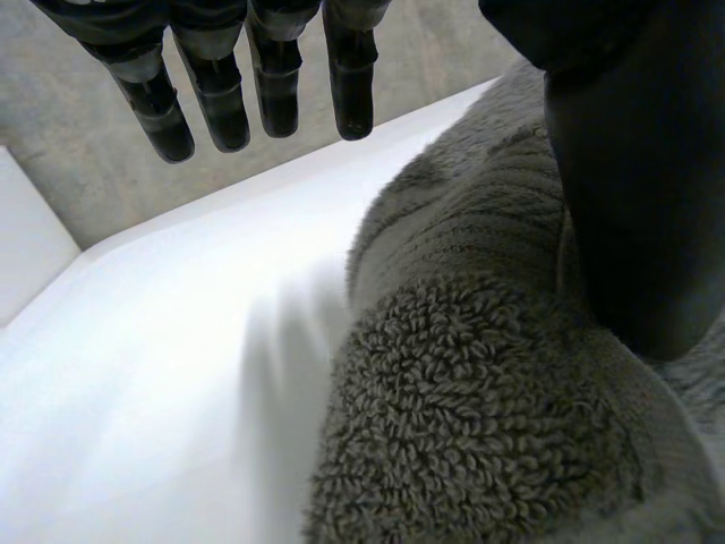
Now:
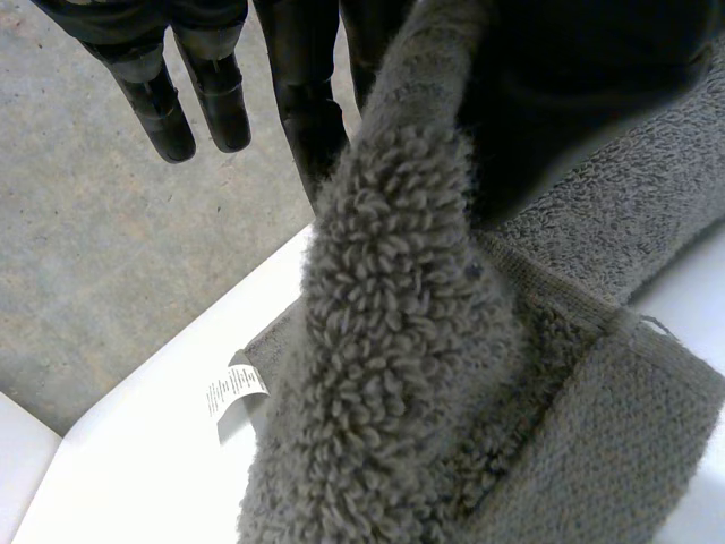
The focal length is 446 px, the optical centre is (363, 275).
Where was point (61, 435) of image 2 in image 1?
[82, 249]
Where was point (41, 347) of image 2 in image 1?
[81, 166]
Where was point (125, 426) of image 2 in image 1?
[121, 264]
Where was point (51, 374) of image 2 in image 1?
[86, 193]
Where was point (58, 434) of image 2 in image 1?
[79, 247]
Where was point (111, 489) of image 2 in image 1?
[83, 313]
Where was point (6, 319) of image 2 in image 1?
[57, 130]
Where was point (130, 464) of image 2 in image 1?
[105, 299]
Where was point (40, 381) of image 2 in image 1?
[75, 196]
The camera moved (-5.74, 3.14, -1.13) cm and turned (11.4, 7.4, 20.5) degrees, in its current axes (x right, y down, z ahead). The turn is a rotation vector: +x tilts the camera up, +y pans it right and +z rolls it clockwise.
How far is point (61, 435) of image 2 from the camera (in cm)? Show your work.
Same point in image 1: (82, 249)
Lens distortion: small
With the camera's turn undone = (82, 249) rotated by (-11.4, -7.4, -20.5) degrees = (11, 464)
Disparity in x = 11 - 61 = -50 px
Pixels from centre = 11 - 363 = -352 px
Depth = (focal length · move right - pixels from centre · move ahead) / disparity = (446 · (-5.74) - (-352) · (-1.13)) / (-50) = (-2560.04 - 397.76) / (-50) = -2957.8 / (-50) = 59.2 cm
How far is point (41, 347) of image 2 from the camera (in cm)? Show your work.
Same point in image 1: (81, 166)
Lens distortion: small
With the camera's turn undone = (81, 166) rotated by (-11.4, -7.4, -20.5) degrees = (-11, 374)
Disparity in x = -11 - 41 = -52 px
Pixels from centre = -11 - 363 = -374 px
Depth = (focal length · move right - pixels from centre · move ahead) / disparity = (446 · (-5.74) - (-374) · (-1.13)) / (-52) = (-2560.04 - 422.62) / (-52) = -2982.66 / (-52) = 57.4 cm
